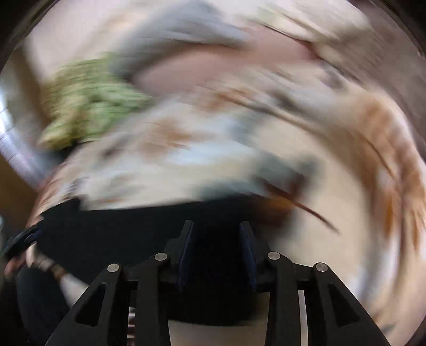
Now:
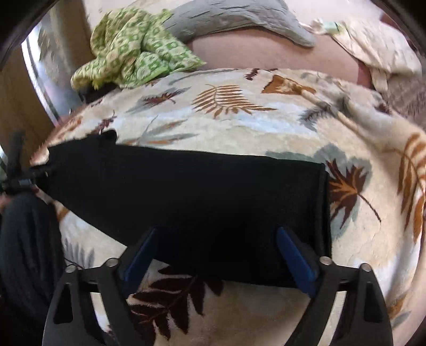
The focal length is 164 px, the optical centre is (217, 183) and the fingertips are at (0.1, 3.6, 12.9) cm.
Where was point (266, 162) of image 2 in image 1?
[195, 207]
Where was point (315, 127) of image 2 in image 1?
[254, 141]
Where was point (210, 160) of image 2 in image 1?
[153, 213]
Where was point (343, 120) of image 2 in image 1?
[286, 117]
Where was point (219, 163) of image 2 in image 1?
[159, 215]
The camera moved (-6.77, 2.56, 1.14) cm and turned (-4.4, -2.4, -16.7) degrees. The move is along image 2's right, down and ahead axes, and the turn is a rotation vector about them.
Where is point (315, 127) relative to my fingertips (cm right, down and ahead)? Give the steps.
Match in image 1: (254, 141)
Lens distortion: too large to triangulate
Depth by eye ≈ 20.2 cm
Right of the camera ≈ 14.6 cm
Down from the camera ≈ -8.3 cm
Offset = (right, down, depth) - fingertips = (14.6, -8.3, 20.2) - (0.1, 3.6, 12.9) = (14.5, -11.9, 7.3) cm
Between the fingers? no
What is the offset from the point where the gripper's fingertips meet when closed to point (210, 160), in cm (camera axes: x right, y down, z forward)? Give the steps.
Match in image 1: (153, 213)
Lens distortion: too large to triangulate
Depth by eye ≈ 15.9 cm
Right of the camera = (x - centre x) * depth / focal length = (210 - 217) * 15.9 / 164 = -0.7 cm
Down from the camera = (y - centre y) * depth / focal length = (160 - 183) * 15.9 / 164 = -2.2 cm
Offset = (right, down, depth) - fingertips = (-0.7, -2.2, 15.9) - (0.1, 3.6, 12.9) = (-0.8, -5.8, 3.0) cm
Between the fingers? no
